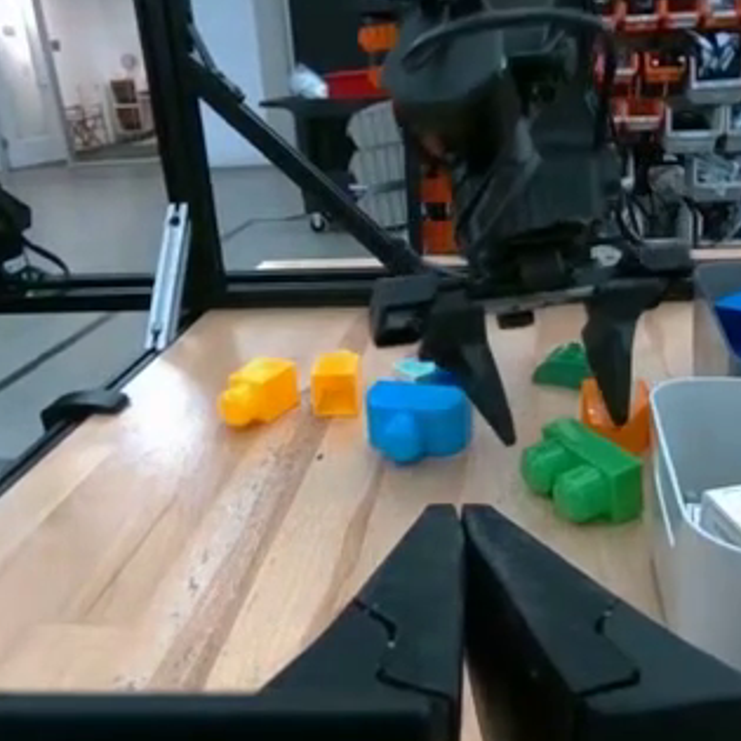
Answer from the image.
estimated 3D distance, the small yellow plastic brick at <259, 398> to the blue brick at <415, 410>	12.1 cm
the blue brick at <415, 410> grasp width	6.4 cm
